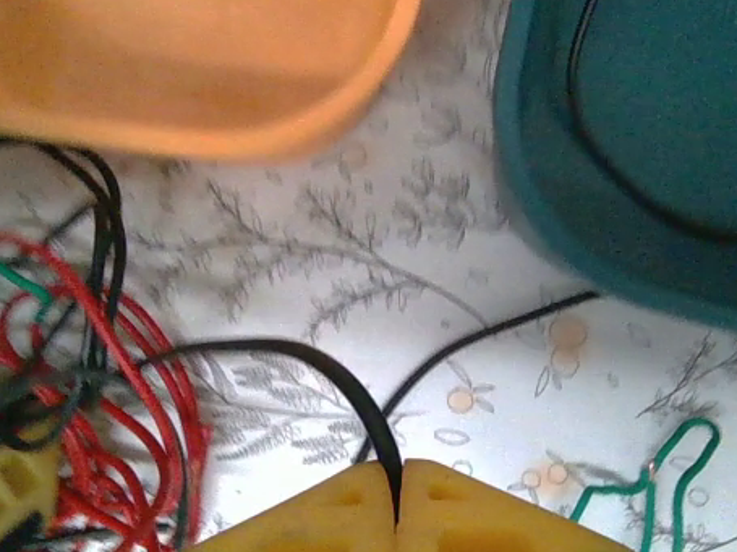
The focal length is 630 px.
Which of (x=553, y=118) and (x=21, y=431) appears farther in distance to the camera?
(x=553, y=118)

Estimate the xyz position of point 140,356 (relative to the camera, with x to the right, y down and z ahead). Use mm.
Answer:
(-75, 26, 210)

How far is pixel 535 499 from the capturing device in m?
0.207

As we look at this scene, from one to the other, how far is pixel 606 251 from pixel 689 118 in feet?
0.182

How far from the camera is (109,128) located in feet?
0.492

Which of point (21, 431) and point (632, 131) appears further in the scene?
point (632, 131)

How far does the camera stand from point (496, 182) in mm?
213

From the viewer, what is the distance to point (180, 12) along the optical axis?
21.5cm

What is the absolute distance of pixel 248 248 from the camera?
0.213 metres

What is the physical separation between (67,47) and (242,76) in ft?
0.200

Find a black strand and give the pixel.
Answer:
[285, 350]

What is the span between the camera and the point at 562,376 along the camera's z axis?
210mm

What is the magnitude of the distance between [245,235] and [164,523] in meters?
0.097

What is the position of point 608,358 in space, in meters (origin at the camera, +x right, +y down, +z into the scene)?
(0.080, 0.028, 0.210)

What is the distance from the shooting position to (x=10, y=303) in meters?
0.212

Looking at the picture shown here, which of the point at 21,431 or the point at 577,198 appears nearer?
the point at 21,431

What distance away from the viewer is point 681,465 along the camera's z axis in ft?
0.681

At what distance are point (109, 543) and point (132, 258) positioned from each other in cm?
9.3
